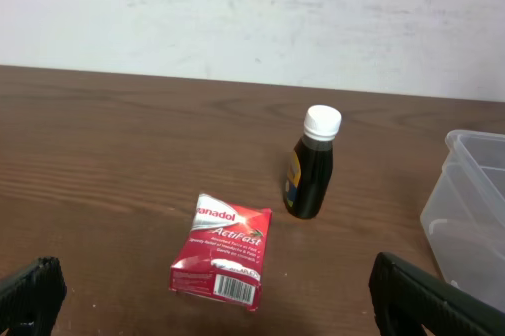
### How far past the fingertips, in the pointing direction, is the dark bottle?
~186 millimeters

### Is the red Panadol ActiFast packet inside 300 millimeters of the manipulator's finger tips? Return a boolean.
true

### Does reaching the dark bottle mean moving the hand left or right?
right

